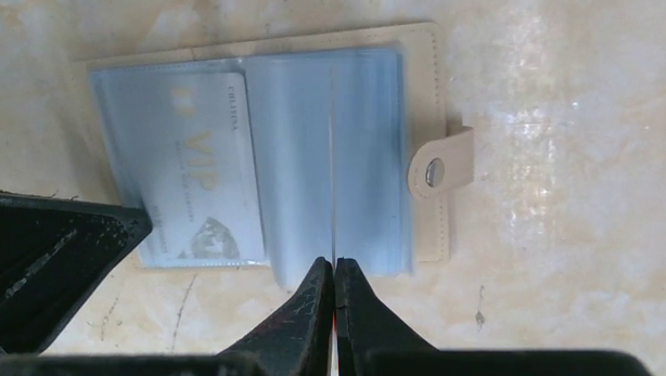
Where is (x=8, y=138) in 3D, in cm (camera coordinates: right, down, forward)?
(-15.5, -2.4, 22.9)

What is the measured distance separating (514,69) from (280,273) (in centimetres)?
13.7

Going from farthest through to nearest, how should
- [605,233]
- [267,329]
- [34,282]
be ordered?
[605,233]
[34,282]
[267,329]

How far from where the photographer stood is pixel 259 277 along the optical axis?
0.23 metres

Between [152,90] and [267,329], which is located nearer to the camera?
[267,329]

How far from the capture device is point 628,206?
19.3 cm

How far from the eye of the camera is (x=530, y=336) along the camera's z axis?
22.0 centimetres

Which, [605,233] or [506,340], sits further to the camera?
[506,340]

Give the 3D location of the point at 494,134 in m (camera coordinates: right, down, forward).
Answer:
(0.067, -0.022, 0.193)

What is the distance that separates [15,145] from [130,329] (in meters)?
0.11

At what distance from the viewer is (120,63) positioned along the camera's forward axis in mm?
208

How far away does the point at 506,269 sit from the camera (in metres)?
0.21

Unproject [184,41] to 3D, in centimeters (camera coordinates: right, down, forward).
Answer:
(-6.2, -6.2, 20.1)

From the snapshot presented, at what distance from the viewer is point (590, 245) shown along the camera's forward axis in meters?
0.20

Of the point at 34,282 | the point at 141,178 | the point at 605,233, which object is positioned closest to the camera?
the point at 34,282

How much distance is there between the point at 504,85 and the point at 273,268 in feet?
0.43

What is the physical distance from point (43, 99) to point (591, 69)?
237mm

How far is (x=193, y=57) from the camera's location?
0.665ft

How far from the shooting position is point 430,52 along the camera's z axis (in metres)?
0.19

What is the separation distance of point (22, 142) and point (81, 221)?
71 millimetres

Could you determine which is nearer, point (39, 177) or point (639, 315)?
point (639, 315)

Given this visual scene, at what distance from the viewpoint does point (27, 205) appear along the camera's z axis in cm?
17.1
